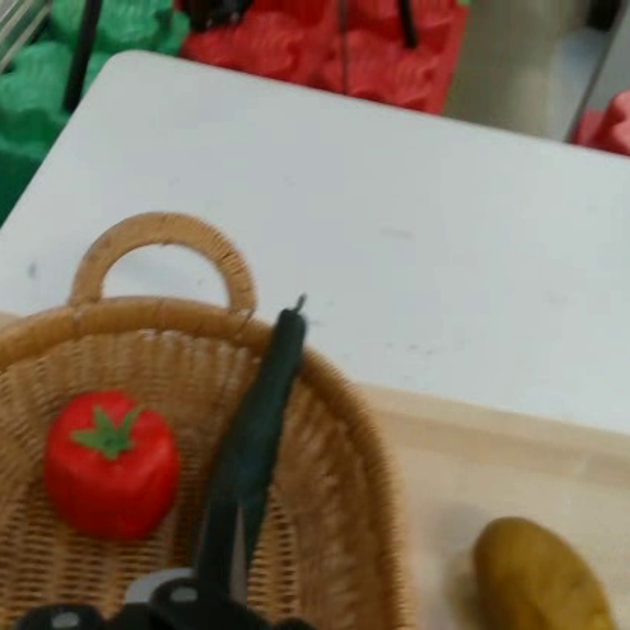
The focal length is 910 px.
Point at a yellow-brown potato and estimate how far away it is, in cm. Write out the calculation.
Location: (541, 597)
Opposite edges: (482, 604), (597, 581)
Span in the image = sqrt((597 - 482)^2 + (604 - 581)^2) = 117 px
Actual span: about 6.0 cm
Distance = focal length * actual span / span in the image = 910 * 6.0 / 117 = 46.7 cm
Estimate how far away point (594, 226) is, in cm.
77.8
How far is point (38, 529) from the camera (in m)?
0.516
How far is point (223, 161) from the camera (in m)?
0.790
